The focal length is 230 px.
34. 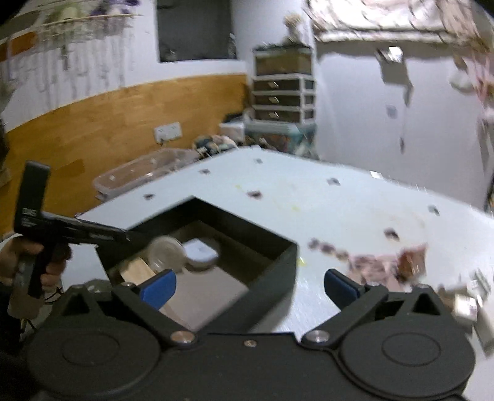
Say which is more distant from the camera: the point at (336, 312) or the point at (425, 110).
The point at (425, 110)
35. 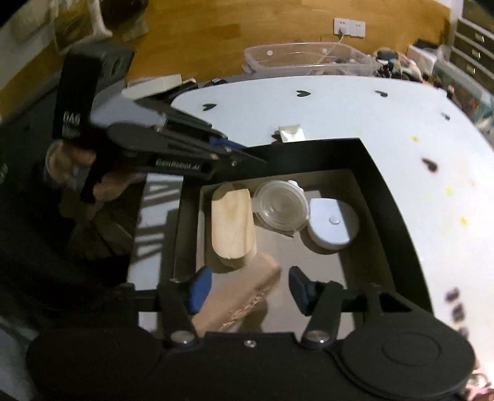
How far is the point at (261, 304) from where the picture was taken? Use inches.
7.6 inches
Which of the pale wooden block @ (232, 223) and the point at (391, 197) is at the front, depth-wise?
The point at (391, 197)
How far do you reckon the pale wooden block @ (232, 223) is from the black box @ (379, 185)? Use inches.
5.5 inches
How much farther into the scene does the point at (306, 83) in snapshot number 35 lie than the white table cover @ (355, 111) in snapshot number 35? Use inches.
2.7 inches
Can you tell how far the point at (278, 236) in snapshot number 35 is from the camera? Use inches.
9.0 inches
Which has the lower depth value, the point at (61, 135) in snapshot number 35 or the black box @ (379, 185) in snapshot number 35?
The point at (61, 135) in snapshot number 35
